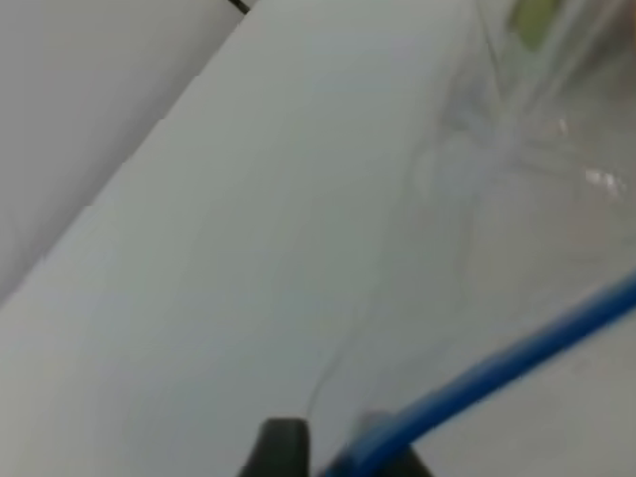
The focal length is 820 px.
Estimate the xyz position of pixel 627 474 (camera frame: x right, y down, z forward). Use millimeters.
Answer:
(77, 59, 204)

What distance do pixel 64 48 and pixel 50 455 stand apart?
19.7 cm

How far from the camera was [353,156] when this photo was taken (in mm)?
310

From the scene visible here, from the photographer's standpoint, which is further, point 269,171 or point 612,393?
point 269,171

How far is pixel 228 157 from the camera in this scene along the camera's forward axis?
36.8cm

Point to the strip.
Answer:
[548,339]

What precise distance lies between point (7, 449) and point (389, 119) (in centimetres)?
24.4

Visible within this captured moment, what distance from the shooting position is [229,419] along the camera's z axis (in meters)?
0.299

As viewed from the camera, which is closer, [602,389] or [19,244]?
[602,389]

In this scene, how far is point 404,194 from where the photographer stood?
28.4cm

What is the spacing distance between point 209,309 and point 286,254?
4.3 cm

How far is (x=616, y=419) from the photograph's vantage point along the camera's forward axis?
0.210 metres

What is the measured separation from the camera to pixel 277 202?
33.0 cm

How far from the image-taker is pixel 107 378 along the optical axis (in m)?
0.360

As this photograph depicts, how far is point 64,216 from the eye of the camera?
0.447 meters

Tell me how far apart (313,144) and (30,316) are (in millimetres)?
194

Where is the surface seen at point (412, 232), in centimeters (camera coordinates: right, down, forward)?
(3.2, -0.2, 27.6)

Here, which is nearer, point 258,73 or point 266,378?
point 266,378
